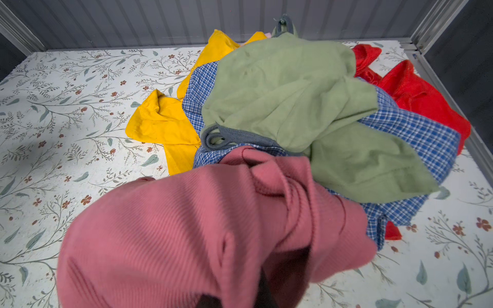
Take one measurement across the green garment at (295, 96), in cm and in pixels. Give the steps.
True span: about 25.9 cm
Edges: (221, 60), (419, 157)
Span in the image = sqrt((419 - 221)^2 + (157 - 60)^2) = 220 px
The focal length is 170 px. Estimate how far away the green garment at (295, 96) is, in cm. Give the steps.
Depth = focal length * true span / span in the image = 170 * 25.9 / 220 = 20.0 cm
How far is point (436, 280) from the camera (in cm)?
21.3
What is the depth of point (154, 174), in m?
0.317
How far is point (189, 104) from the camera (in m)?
0.301
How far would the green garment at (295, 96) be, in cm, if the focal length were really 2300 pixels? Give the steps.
Depth = focal length * true span / span in the image = 2300 * 25.9 / 220 = 270.8 cm
